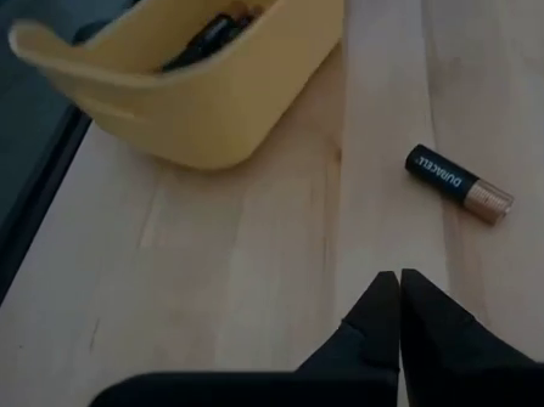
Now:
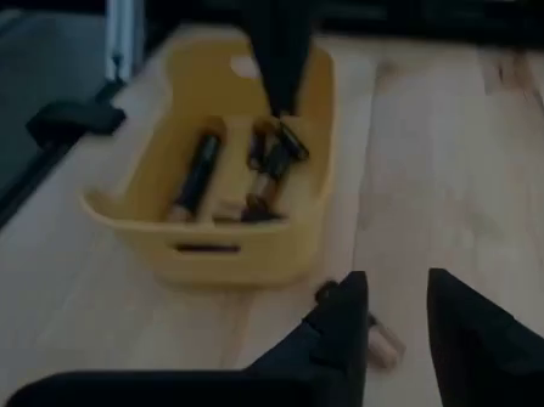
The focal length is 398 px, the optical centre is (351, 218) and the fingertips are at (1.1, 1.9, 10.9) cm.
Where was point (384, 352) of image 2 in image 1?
[491, 206]
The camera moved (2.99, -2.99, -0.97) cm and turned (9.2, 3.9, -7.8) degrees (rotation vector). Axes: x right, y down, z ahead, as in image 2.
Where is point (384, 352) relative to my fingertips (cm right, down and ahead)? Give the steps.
Match in image 1: (491, 206)
Lens distortion: small
With the camera's turn undone = (491, 206) rotated by (-9.2, -3.9, 7.8) degrees = (459, 287)
Parallax in x = 459 − 384 = 75 px
Pixels from centre = 459 − 351 = 108 px
Depth = (focal length × move right − pixels from centre × move ahead) / parallax = (398 × 2.99 − 108 × (-0.97)) / 75 = (1190.02 − (-104.76)) / 75 = 1294.78 / 75 = 17.3 cm
Right of the camera = (x − centre x) × depth / focal length = (384 − 351) × 17.3 / 398 = 1.4 cm
Down from the camera = (y − centre y) × depth / focal length = (352 − 218) × 17.3 / 398 = 5.8 cm
From the fingertips = (right, down, depth) − fingertips = (1.4, 5.8, 17.3) − (1.1, 1.9, 10.9) = (0.3, 3.9, 6.4) cm
Would the fingertips close on that exact spot? no
